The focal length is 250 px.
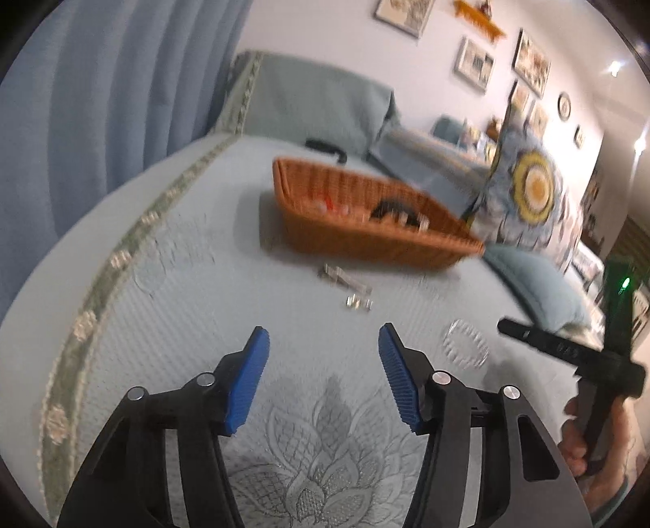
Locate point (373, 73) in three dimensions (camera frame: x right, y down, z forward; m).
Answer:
(0.267, -1.067, 1.045)

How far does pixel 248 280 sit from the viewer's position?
21.6 centimetres

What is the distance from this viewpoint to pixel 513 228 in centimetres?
45.1

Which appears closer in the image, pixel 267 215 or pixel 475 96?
pixel 267 215

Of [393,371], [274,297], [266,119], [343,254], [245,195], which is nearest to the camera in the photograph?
[393,371]

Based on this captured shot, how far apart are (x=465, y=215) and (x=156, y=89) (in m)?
0.885

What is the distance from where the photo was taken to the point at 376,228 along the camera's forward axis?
22.9 centimetres

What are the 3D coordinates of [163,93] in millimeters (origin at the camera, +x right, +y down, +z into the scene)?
(-437, -473, 441)

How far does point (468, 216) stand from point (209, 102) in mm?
1126

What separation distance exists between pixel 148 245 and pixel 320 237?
0.598 ft

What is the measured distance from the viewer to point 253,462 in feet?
0.337

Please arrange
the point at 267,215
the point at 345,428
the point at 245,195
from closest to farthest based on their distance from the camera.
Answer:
the point at 345,428
the point at 267,215
the point at 245,195

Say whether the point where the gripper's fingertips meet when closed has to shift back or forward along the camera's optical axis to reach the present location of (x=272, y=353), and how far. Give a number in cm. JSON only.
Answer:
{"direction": "forward", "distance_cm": 3.5}

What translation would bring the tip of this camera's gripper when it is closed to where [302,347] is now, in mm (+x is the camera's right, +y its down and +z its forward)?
(-16, 23, 46)

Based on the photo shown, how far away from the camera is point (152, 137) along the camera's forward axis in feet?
1.624

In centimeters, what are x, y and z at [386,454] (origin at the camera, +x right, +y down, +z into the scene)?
(3.9, 11.9, 12.3)

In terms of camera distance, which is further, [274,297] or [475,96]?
[475,96]

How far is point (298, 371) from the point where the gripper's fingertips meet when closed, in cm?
4.9

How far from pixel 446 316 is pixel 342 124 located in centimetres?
107.2

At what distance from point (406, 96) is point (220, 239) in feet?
4.726

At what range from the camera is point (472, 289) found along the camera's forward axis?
1.080 feet

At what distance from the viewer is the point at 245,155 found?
1.936ft

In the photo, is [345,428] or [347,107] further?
[347,107]

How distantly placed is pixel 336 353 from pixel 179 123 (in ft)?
2.725

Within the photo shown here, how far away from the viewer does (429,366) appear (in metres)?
0.082

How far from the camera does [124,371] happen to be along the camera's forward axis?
0.113 m

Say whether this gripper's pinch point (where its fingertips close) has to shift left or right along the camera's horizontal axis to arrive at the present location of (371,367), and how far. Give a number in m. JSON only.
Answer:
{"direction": "right", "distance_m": 0.036}
